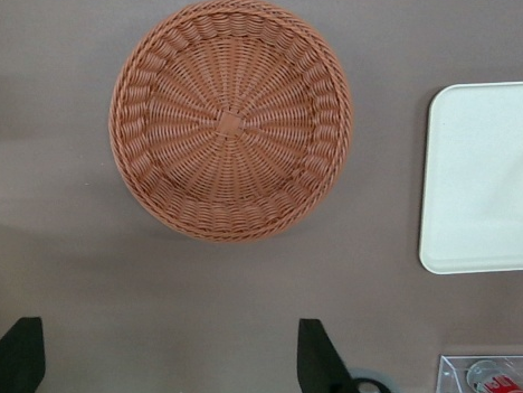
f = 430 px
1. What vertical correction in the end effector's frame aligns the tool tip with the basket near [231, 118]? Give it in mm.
It's 72 millimeters up in the gripper's frame.
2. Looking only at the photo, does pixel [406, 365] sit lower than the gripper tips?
Yes.
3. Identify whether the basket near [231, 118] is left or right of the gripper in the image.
I'm going with right.
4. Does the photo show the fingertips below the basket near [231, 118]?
Yes.
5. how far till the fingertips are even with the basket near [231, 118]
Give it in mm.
Approx. 419 millimeters.
